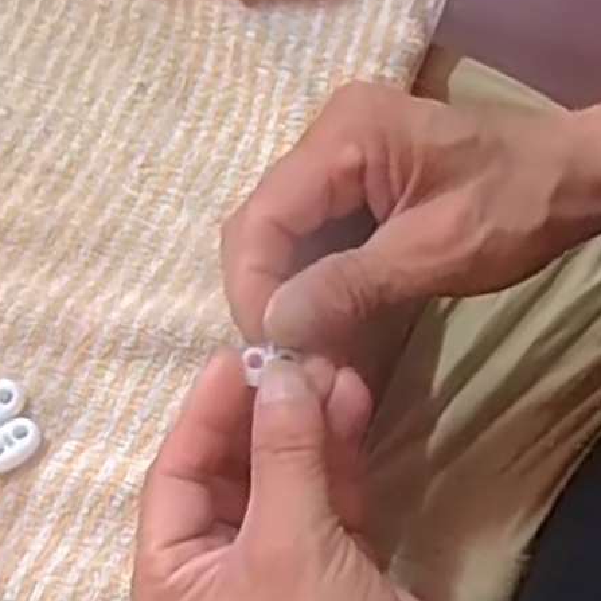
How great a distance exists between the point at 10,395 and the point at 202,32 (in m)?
0.170

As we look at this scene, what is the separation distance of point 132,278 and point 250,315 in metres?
0.078

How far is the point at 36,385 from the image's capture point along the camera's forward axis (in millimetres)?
335

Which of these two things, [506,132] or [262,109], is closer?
[506,132]

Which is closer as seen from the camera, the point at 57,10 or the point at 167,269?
the point at 167,269

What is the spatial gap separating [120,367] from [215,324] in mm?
38

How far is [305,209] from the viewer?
29.1 cm

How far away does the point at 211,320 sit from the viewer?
0.343 m

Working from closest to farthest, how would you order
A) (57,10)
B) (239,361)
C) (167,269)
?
1. (239,361)
2. (167,269)
3. (57,10)

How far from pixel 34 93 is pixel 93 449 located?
0.149 meters

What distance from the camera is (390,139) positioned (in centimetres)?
28.5

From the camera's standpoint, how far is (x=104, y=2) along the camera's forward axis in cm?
39.5

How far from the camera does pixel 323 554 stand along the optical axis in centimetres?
24.3

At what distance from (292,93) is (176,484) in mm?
175

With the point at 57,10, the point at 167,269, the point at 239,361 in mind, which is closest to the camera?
the point at 239,361

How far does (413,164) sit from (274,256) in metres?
0.049

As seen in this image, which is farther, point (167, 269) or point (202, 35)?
point (202, 35)

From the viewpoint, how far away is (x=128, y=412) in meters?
0.334

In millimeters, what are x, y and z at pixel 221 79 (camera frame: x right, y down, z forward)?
(-33, -89, 389)

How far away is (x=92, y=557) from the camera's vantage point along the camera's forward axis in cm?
31.4

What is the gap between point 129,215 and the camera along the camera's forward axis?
36.4cm

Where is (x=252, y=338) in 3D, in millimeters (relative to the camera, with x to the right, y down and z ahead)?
(-16, 12, 296)

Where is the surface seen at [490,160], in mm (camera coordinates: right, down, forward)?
(56, -41, 289)
